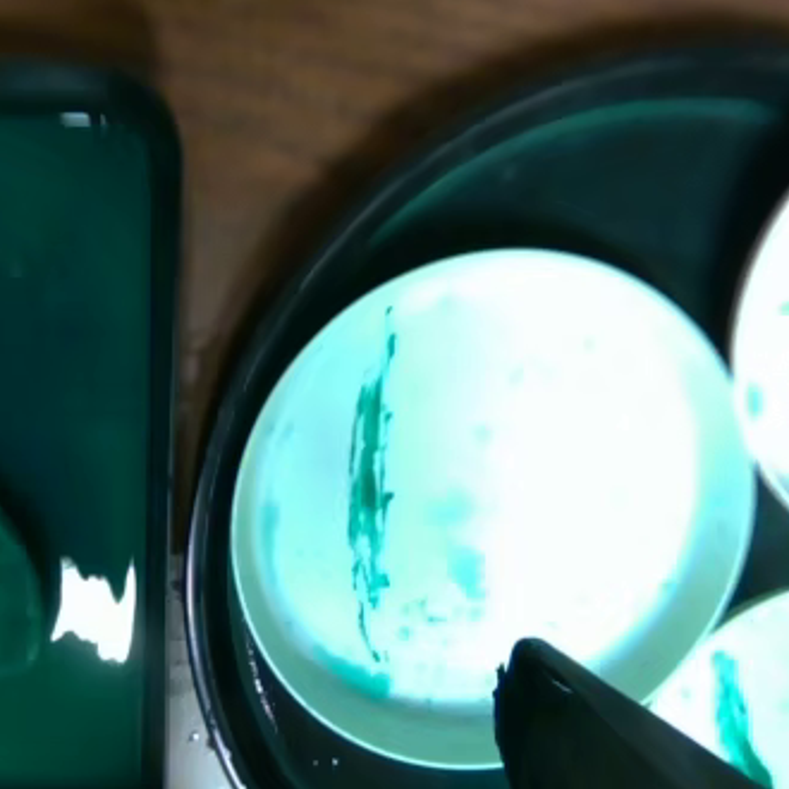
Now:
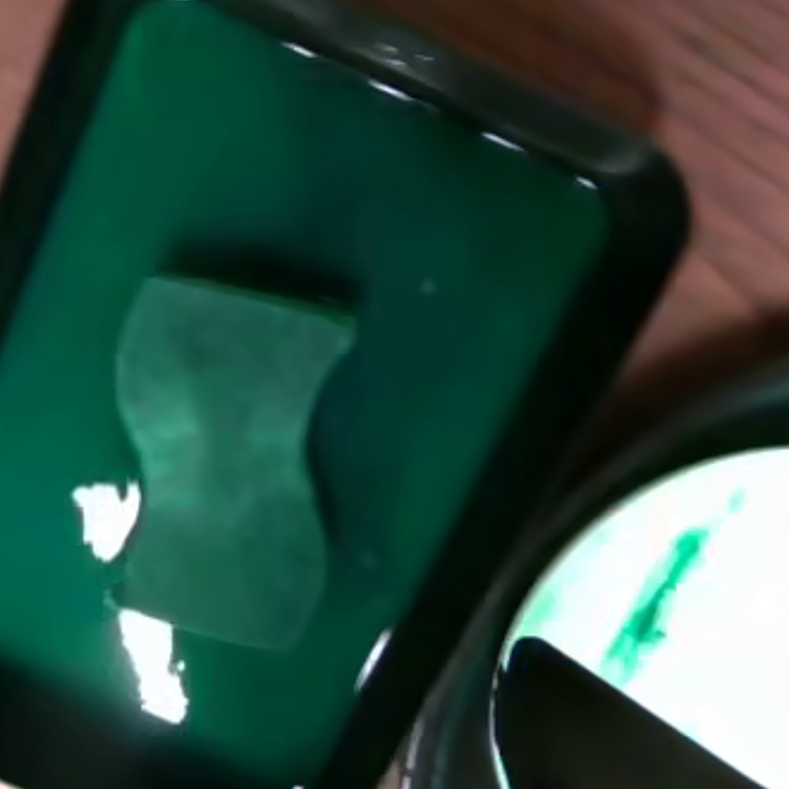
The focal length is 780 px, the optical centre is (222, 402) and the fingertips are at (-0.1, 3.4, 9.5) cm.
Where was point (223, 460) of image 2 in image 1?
out of view
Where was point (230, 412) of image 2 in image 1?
out of view
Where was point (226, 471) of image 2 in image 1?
out of view
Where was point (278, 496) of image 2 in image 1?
out of view
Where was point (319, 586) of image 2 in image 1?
[34, 591]
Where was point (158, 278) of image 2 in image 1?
out of view
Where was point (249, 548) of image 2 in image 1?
out of view
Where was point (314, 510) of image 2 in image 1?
[0, 521]
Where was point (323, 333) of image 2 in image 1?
out of view
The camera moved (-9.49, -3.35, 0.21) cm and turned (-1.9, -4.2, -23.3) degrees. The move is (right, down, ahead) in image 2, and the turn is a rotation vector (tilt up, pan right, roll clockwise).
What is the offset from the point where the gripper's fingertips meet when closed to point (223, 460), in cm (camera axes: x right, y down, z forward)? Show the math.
Match in image 1: out of view, so can't triangulate
Depth: about 25.2 cm
Right of the camera = (x - centre x) * depth / focal length = (223 - 222) * 25.2 / 780 = 0.0 cm
Down from the camera = (y - centre y) * depth / focal length = (460 - 402) * 25.2 / 780 = 1.9 cm
From the fingertips = (right, down, depth) - fingertips = (0.0, 1.9, 25.2) - (-0.1, 3.4, 9.5) = (0.1, -1.5, 15.7) cm
Between the fingers? no
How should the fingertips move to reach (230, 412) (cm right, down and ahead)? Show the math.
Match in image 1: out of view, so can't triangulate
Depth: about 24.8 cm
Right of the camera = (x - centre x) * depth / focal length = (230 - 222) * 24.8 / 780 = 0.3 cm
Down from the camera = (y - centre y) * depth / focal length = (412 - 402) * 24.8 / 780 = 0.3 cm
From the fingertips = (right, down, depth) - fingertips = (0.3, 0.3, 24.8) - (-0.1, 3.4, 9.5) = (0.4, -3.1, 15.3) cm
Between the fingers? no
